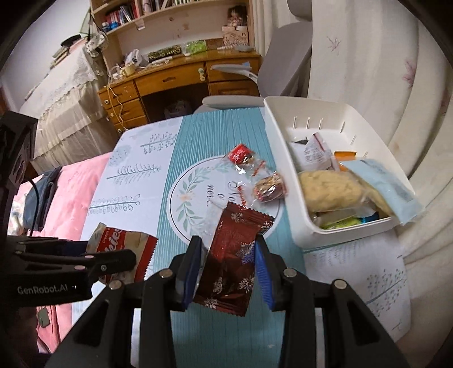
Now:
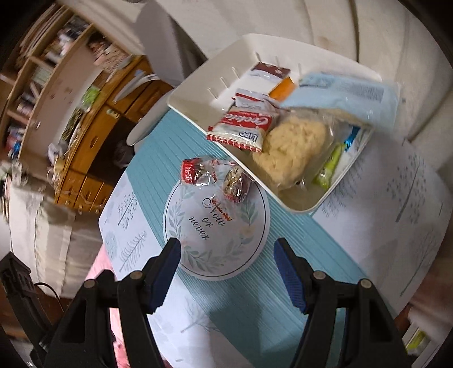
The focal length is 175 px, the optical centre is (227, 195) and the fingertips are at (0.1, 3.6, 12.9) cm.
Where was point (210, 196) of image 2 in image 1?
[239, 182]
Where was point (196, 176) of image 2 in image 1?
[242, 161]
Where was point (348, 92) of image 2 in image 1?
[390, 184]
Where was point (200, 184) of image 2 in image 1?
[240, 168]
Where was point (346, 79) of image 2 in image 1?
[393, 178]
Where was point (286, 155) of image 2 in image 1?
[326, 189]
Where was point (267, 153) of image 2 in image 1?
[314, 179]
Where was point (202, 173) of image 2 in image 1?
[248, 162]
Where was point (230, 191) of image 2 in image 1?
[262, 188]
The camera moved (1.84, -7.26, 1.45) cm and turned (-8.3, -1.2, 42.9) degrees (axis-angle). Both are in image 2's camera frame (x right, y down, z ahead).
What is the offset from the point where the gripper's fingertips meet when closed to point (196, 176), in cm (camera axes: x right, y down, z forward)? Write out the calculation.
Match in image 1: (242, 161)
Lens distortion: small
With the camera's turn undone = (242, 161) rotated by (8.3, 1.2, -42.9) degrees = (208, 134)
Shift in y = 134 - 176 = -42 px
Pixels from centre = 134 - 195 = -61 px
Depth = (focal length * move down - pixels from centre * move ahead) / shift = (175 * (-7.26) - (-61) * 1.45) / (-42) = (-1270.5 - (-88.45)) / (-42) = -1182.05 / (-42) = 28.1 cm
Right of the camera = (x - centre x) * depth / focal length = (196 - 227) * 28.1 / 175 = -5.0 cm
Down from the camera = (y - centre y) * depth / focal length = (176 - 195) * 28.1 / 175 = -3.1 cm
From the fingertips = (right, down, depth) - fingertips = (-5.0, -3.1, 28.1) - (0.1, 3.6, 12.9) = (-5.1, -6.7, 15.2) cm
Between the fingers? no
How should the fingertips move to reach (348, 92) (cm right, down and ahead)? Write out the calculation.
Match in image 1: (390, 184)
Lens distortion: too large to triangulate
Depth by eye ≈ 12.4 cm
Right of the camera ≈ 12.4 cm
Down from the camera ≈ -10.6 cm
From the fingertips = (right, down, depth) - fingertips = (12.4, -10.6, 12.4) - (0.1, 3.6, 12.9) = (12.3, -14.2, -0.5) cm
Between the fingers? no
